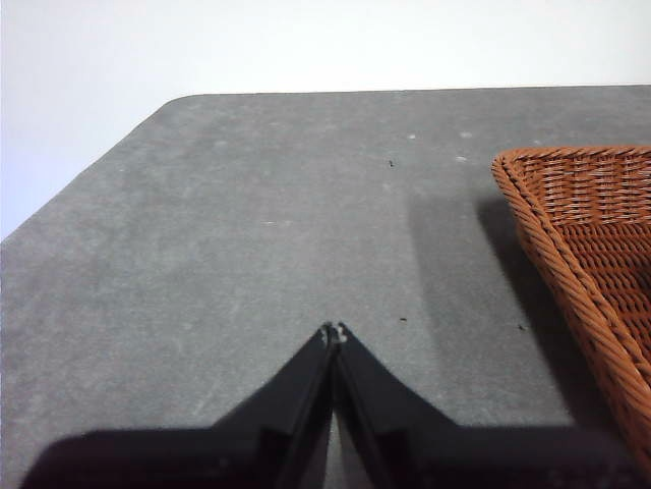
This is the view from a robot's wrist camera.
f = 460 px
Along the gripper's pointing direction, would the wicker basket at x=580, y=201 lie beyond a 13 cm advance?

yes

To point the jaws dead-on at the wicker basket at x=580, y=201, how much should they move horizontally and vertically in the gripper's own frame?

You'd move 19.6 cm to the right and 2.6 cm down.

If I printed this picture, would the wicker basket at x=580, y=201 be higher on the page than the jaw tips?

Yes.

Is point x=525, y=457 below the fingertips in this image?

Yes.

